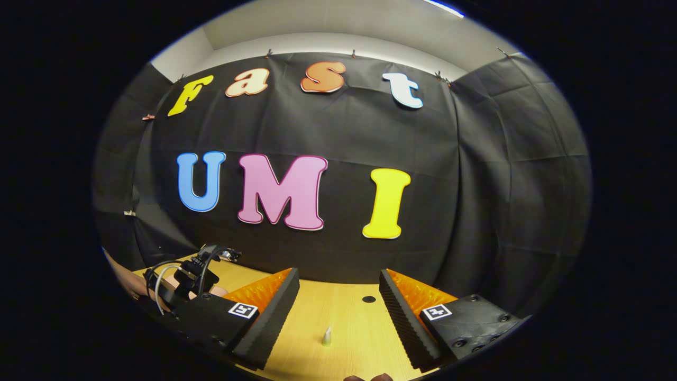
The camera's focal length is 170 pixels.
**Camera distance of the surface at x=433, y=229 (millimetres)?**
Roughly 660 mm.

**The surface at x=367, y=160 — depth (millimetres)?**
Maybe 625 mm.

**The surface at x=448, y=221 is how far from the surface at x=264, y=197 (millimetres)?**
About 811 mm apart.

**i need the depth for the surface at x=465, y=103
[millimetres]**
Roughly 620 mm from the viewpoint.

